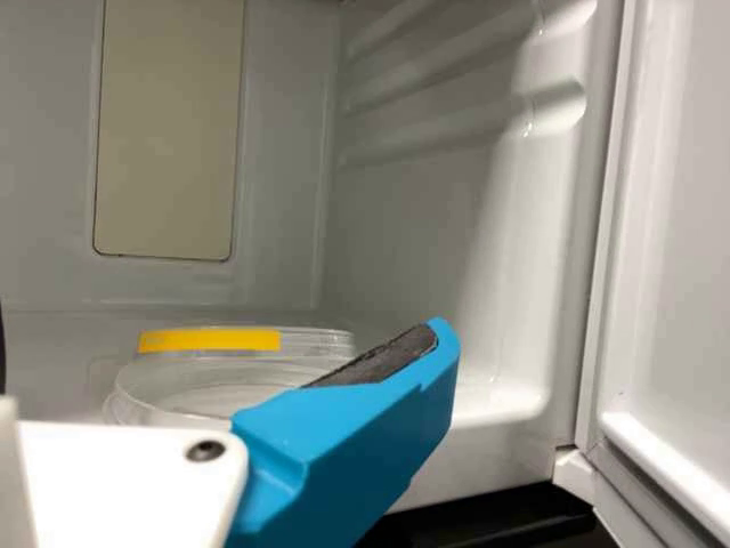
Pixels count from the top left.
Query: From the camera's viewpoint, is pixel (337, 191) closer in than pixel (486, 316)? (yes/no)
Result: No
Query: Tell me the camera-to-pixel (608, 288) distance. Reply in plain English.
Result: It's about 7.7 inches away.
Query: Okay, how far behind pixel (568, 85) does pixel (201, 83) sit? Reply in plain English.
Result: Something like 6.8 inches.
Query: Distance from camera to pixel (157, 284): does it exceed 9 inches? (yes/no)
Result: Yes
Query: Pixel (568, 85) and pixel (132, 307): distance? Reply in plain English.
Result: Close to 13.0 inches.
